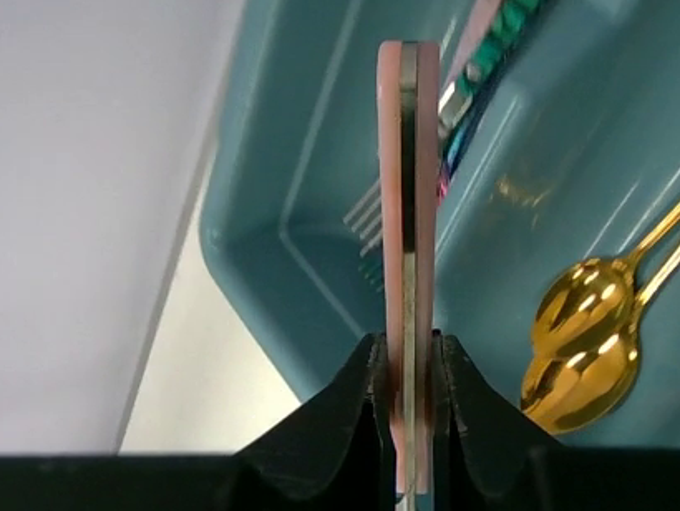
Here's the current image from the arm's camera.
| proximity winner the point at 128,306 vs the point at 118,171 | The point at 118,171 |
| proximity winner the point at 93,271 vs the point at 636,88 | The point at 636,88 |
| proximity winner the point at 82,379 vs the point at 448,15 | The point at 448,15 |
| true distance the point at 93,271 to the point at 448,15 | 0.433 meters |
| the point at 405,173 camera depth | 0.106 meters |
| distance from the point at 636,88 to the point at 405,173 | 0.169 meters |
